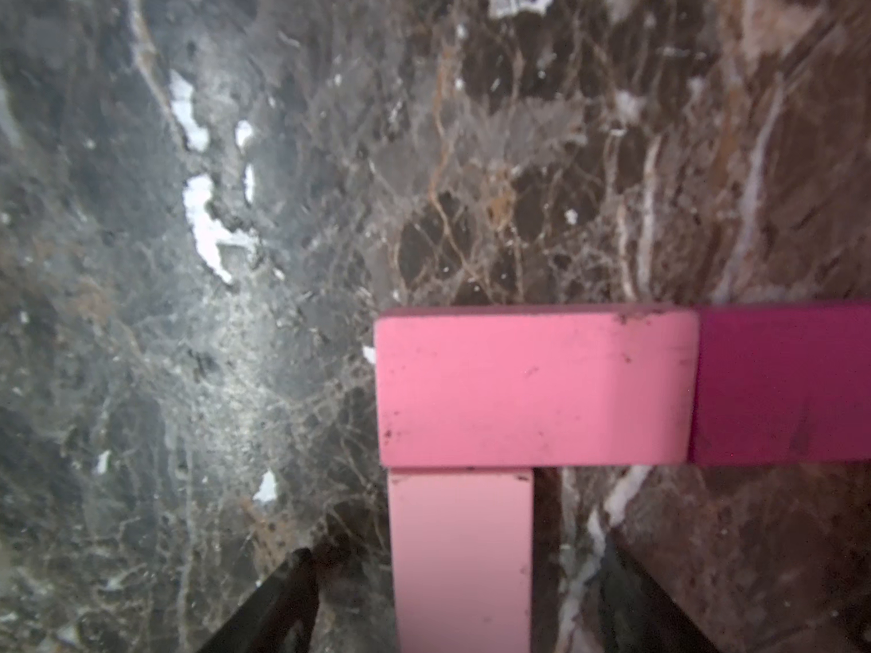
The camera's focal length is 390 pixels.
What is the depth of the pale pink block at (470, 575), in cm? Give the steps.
Actual size: about 2.9 cm
Edge pixels: (393, 575), (531, 575)
Apparent size = 531 - 393 = 138 px
Distance = focal length * actual size / apparent size = 390 * 2.9 / 138 = 8.2 cm
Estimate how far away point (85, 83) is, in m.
0.079
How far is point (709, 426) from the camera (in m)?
0.074
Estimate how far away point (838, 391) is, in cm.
7.2
